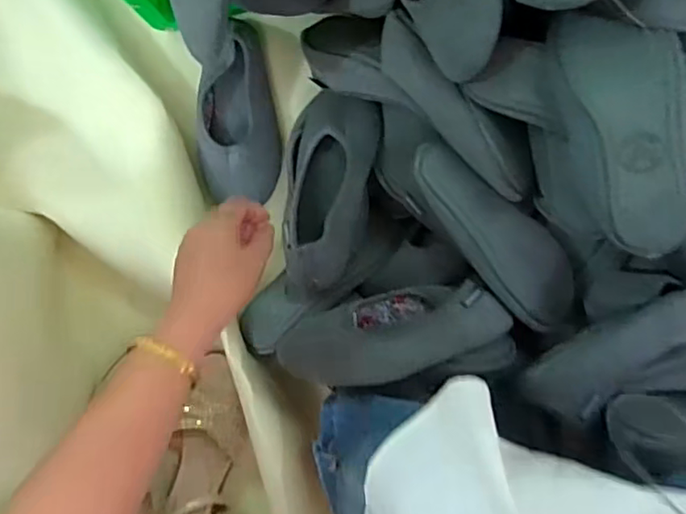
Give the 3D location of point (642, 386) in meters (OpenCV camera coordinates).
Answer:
(0.285, 0.120, 0.598)

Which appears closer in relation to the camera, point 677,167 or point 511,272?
point 677,167

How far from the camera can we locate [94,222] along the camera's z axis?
695 millimetres

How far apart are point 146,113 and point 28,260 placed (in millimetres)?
215

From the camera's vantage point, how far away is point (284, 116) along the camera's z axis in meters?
0.764

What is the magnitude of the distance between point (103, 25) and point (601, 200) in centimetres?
61.9

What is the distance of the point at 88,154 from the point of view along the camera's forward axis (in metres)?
0.716

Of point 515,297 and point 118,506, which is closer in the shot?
point 118,506

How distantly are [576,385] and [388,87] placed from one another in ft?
1.147

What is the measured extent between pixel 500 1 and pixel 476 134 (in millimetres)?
125

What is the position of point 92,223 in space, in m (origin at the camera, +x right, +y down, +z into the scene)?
(-0.293, -0.041, 0.695)

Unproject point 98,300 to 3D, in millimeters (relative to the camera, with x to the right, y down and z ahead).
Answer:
(-308, 52, 761)

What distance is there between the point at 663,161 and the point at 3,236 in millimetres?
645

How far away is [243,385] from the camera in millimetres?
682

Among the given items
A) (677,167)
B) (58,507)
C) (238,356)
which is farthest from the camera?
(238,356)

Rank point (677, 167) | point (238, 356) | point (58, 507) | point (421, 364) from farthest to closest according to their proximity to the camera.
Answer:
point (238, 356), point (421, 364), point (677, 167), point (58, 507)

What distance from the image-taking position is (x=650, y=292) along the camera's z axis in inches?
25.61

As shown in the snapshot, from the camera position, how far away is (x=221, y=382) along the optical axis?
75.6cm

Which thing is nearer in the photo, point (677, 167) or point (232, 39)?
point (677, 167)

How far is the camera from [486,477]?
0.352 metres

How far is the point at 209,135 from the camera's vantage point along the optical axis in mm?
739

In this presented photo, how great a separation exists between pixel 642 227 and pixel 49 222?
636 millimetres

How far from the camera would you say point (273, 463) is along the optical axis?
0.699 m
